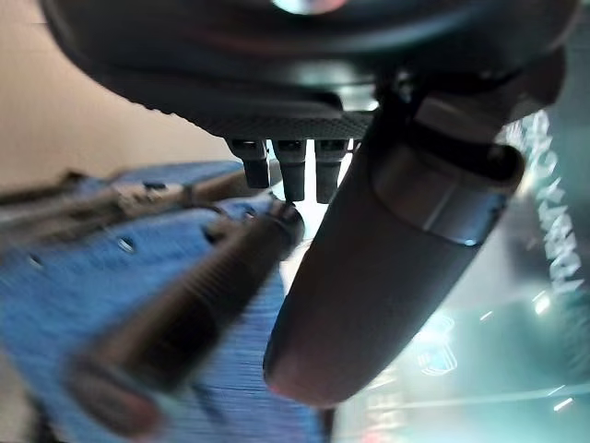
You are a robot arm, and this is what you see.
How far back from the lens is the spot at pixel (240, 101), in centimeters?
5.6 centimeters.
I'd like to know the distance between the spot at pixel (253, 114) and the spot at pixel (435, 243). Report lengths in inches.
1.9 inches.
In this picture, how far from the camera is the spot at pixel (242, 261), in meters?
0.089 meters.
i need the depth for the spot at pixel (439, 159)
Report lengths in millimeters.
46 millimeters.
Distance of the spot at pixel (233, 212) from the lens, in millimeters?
202 millimeters.
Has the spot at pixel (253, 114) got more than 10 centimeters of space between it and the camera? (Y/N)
N.
